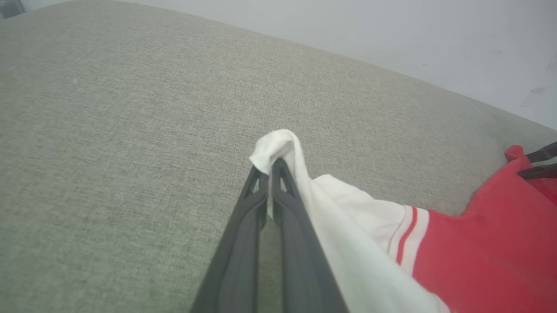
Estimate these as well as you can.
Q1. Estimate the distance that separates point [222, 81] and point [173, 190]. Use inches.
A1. ~4.9 inches

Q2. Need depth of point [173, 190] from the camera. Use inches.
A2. Approximately 5.1 inches.

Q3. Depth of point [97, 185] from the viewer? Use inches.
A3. Approximately 4.8 inches.

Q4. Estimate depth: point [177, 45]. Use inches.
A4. About 9.5 inches.

